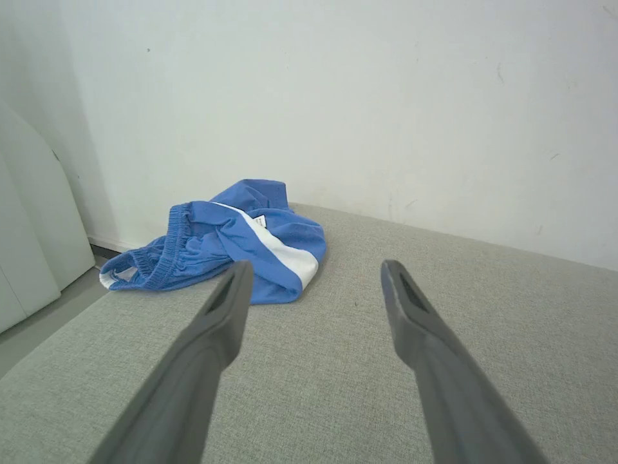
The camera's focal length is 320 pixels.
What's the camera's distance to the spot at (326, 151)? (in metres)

Around 0.623 m.

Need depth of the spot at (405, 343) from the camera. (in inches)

Roughly 3.1 in.

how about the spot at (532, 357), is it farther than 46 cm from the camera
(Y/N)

N

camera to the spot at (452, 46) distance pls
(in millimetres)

Maybe 475 mm.

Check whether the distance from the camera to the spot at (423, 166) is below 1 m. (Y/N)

Y

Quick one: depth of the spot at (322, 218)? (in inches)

Close to 19.8 in.

